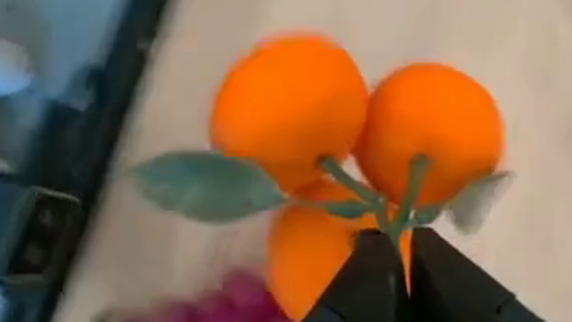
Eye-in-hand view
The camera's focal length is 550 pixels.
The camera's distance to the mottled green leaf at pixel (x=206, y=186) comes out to five inches.
